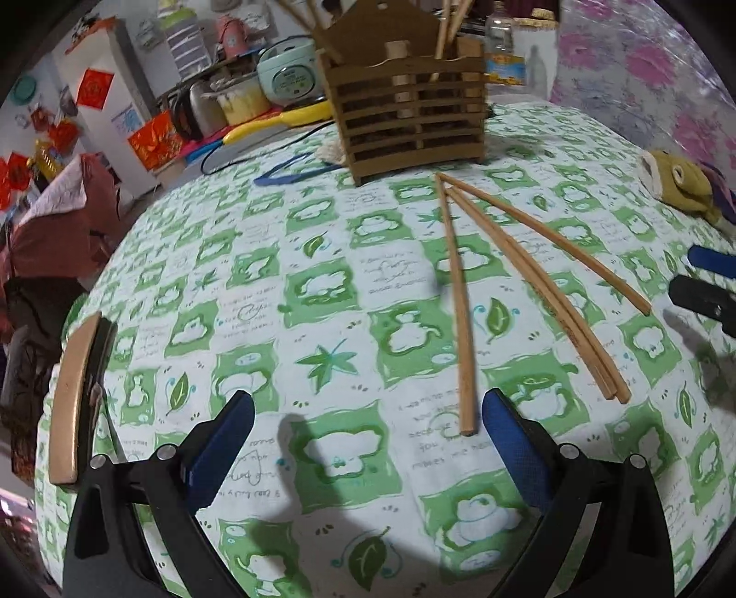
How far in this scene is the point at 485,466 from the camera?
9.4 cm

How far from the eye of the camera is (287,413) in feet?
0.404

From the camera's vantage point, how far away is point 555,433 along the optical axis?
9.5 centimetres

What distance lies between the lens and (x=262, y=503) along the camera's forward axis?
0.317ft

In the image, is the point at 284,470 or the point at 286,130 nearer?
the point at 284,470

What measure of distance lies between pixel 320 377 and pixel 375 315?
0.044m

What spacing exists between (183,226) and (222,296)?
17.9cm

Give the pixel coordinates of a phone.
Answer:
(76, 400)

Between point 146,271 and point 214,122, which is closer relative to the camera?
point 146,271

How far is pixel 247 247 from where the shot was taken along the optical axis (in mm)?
210

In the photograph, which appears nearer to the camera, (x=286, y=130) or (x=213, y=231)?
(x=213, y=231)

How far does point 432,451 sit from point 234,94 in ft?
3.112

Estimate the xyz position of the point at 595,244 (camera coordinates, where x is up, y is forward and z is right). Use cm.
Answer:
(5.0, 15.2, 16.4)

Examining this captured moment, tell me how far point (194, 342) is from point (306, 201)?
0.510 ft

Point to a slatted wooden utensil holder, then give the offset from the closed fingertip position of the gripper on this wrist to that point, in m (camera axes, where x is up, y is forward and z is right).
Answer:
(405,124), offset (0.199, 0.075, 0.032)

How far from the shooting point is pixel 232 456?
0.085 m

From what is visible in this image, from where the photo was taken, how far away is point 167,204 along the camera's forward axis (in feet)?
1.198

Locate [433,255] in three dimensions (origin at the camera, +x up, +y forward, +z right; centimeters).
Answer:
(3.6, 17.1, 4.0)

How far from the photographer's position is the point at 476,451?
0.099 m
